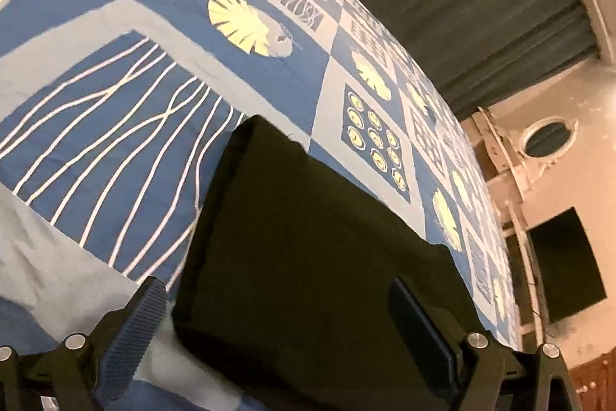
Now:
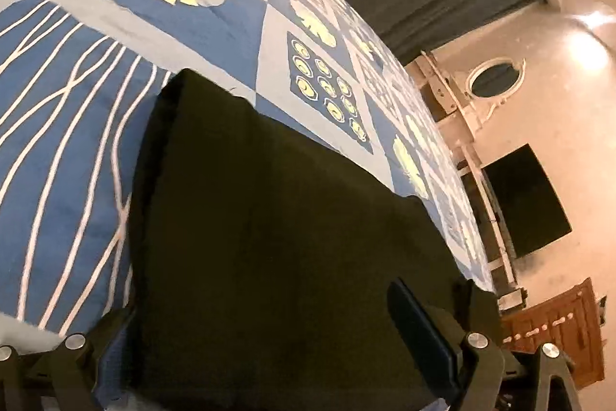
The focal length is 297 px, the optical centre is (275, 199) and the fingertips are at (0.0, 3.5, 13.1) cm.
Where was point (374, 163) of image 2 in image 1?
[410, 211]
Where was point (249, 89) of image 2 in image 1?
[305, 135]
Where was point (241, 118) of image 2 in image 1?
[295, 158]
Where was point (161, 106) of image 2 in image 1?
[235, 140]
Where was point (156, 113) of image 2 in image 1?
[230, 145]
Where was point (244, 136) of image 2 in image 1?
[298, 174]
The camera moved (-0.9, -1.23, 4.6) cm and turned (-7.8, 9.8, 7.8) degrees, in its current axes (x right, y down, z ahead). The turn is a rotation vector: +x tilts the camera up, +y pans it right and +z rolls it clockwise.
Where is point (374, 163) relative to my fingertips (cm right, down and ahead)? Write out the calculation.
Same point in image 1: (410, 211)
Lens distortion: too large to triangulate
Estimated depth ≈ 35.5 cm
Right of the camera ≈ 12.4 cm
Down from the camera ≈ -4.5 cm
From the fingertips = (right, down, depth) - fingertips = (12.4, -4.5, 35.5) - (0.0, 3.5, 13.1) = (12.4, -8.0, 22.4) cm
Between the fingers? no
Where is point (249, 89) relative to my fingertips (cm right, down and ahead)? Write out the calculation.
Same point in image 1: (305, 135)
Lens distortion: small
Without the rotation = (305, 135) rotated by (7.8, -9.8, -7.8) degrees = (242, 91)
Disparity in x = 242 - 249 = -7 px, too small to triangulate
Estimated depth ≈ 22.7 cm
Right of the camera ≈ -2.1 cm
Down from the camera ≈ -8.8 cm
From the fingertips = (right, down, depth) - fingertips = (-2.1, -8.8, 22.7) - (0.0, 3.5, 13.1) = (-2.1, -12.3, 9.6) cm
Between the fingers? no
